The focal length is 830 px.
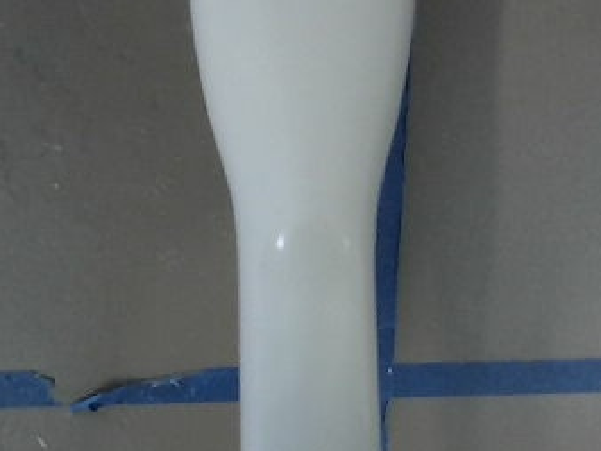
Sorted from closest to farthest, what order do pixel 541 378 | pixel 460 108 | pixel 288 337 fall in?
1. pixel 288 337
2. pixel 460 108
3. pixel 541 378

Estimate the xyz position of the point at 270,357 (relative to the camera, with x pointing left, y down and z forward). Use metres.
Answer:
(0.005, 0.022, 0.135)

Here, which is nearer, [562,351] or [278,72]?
[278,72]

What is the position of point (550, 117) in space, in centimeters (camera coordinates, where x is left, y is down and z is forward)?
(-6.1, -2.6, 20.8)

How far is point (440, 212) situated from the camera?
210 millimetres

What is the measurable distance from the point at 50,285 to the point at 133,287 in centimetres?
2.0

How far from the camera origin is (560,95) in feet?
0.681

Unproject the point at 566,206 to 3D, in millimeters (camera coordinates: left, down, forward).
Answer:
(-67, -5, 215)

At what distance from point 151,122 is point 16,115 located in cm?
3.1

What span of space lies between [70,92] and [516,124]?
10.7 centimetres

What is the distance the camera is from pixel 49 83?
18.9 centimetres

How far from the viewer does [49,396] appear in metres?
0.206

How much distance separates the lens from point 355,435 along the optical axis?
13.3 centimetres

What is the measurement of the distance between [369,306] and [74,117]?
0.301ft

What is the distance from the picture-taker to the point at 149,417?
0.211 meters

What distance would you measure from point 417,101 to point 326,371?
91mm

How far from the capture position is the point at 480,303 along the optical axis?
21.7 cm

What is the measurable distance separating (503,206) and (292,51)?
0.094 metres

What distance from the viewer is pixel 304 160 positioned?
13.7 centimetres

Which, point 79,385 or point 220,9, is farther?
point 79,385

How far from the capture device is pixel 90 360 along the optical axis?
0.674 ft

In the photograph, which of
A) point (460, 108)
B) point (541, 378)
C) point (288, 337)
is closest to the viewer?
point (288, 337)

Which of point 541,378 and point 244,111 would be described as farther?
point 541,378
